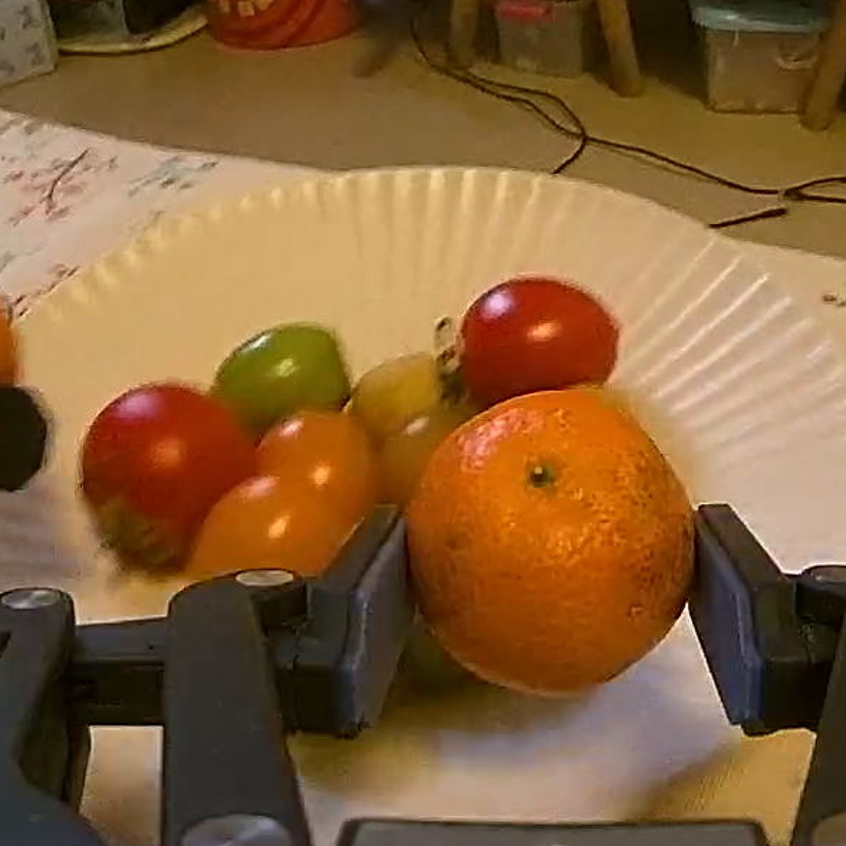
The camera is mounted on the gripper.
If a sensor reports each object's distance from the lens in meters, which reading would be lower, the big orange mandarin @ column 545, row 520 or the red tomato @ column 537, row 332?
The big orange mandarin.
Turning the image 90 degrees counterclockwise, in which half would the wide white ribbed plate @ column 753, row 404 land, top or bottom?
Top.
